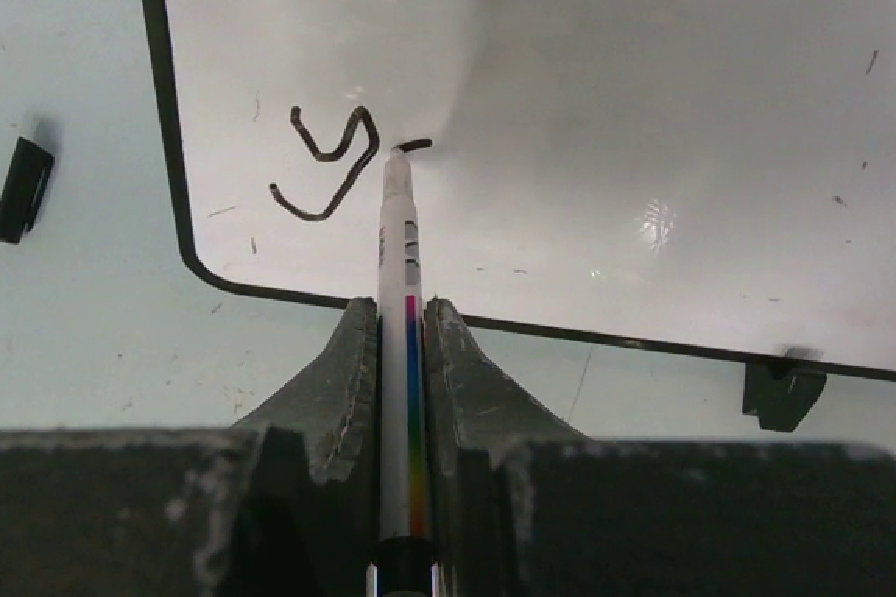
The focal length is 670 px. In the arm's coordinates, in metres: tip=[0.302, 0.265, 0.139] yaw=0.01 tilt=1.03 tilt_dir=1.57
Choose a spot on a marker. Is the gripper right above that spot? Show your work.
Marker: pixel (405, 549)
Spot straight below the gripper: (406, 314)
Gap right in the picture ≈ -0.001 m
Gap up in the picture ≈ -0.033 m
Picture right, in the arm's axes = (cos(yaw), sin(yaw)) = (cos(0.01), sin(0.01)) = (1.000, 0.010)
Picture up, in the arm's axes = (-sin(yaw), cos(yaw)) = (-0.010, 1.000)
Move = gap right × picture right + gap up × picture up = -0.001 × (1.000, 0.010) + (-0.033) × (-0.010, 1.000) = (-0.001, -0.033) m
Target = tip + move = (0.302, 0.265) + (-0.001, -0.033) = (0.301, 0.232) m
Distance to move = √((-0.001)² + (-0.033)²) = 0.033 m
Lined up (within 0.02 m)? 0.033 ≥ 0.02, so no
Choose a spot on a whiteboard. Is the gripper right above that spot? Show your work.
Whiteboard: pixel (740, 170)
Spot straight below the gripper: (406, 314)
Gap right in the picture ≈ 0.099 m
Gap up in the picture ≈ 0.043 m
Picture right, in the arm's axes = (cos(yaw), sin(yaw)) = (cos(0.01), sin(0.01)) = (1.000, 0.010)
Picture up, in the arm's axes = (-sin(yaw), cos(yaw)) = (-0.010, 1.000)
Move = gap right × picture right + gap up × picture up = 0.099 × (1.000, 0.010) + 0.043 × (-0.010, 1.000) = (0.099, 0.044) m
Target = tip + move = (0.302, 0.265) + (0.099, 0.044) = (0.401, 0.309) m
Distance to move = √(0.099² + 0.044²) = 0.108 m
Lined up (within 0.02 m)? 0.108 ≥ 0.02, so no
